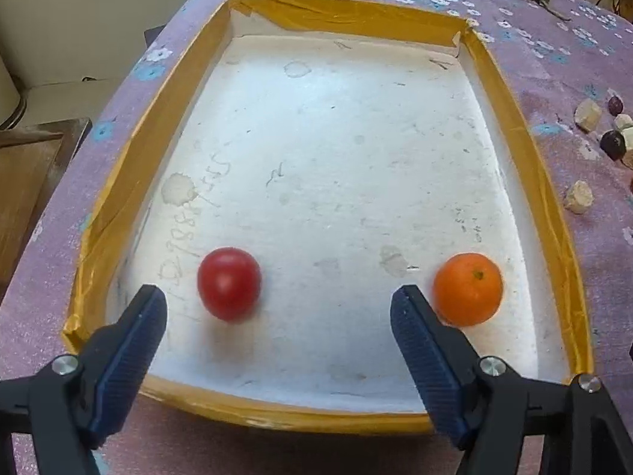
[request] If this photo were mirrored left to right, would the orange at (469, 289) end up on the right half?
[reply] no
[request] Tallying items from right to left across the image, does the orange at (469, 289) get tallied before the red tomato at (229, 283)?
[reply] yes
